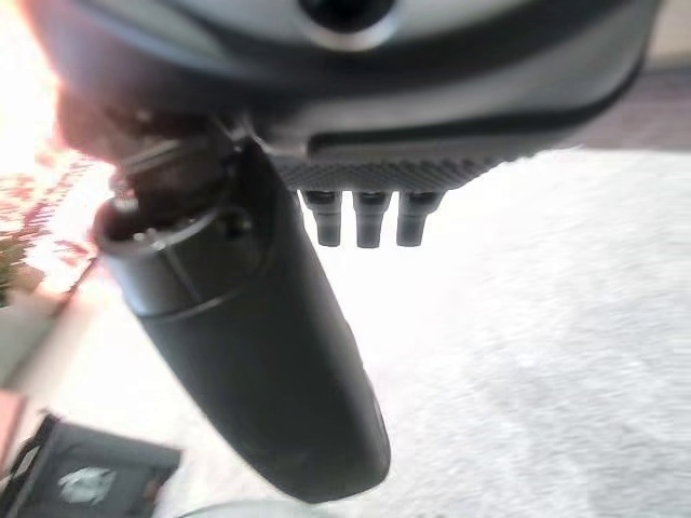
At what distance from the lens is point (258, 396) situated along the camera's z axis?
0.074 meters

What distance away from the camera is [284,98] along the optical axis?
5.2cm

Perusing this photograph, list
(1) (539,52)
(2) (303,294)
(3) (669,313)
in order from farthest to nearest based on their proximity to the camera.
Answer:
(3) (669,313) → (2) (303,294) → (1) (539,52)

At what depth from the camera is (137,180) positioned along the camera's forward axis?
0.057 m

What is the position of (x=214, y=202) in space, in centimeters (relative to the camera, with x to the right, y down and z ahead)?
(-2.3, -1.2, 5.8)

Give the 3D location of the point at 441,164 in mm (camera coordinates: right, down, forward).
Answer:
(20, -21, 65)

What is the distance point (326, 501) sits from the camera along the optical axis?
0.309ft

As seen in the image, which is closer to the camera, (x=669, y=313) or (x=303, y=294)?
(x=303, y=294)

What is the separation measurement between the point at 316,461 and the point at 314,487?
0.033 ft

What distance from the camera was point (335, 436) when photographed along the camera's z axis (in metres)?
0.085

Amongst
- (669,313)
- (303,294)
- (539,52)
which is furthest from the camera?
(669,313)

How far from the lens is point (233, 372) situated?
0.232ft

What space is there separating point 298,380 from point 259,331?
16 mm

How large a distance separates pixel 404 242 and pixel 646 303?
46.3cm

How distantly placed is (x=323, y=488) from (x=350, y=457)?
1.2 cm

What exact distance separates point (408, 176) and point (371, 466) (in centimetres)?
8.0

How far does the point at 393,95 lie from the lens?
0.168ft

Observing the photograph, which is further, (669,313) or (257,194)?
(669,313)

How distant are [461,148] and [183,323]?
6.2cm

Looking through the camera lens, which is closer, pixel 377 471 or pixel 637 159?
pixel 377 471

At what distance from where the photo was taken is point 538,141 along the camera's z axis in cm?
5.7

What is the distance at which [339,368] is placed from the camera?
0.081 m

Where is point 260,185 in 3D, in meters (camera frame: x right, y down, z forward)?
(-0.015, -0.016, 0.061)
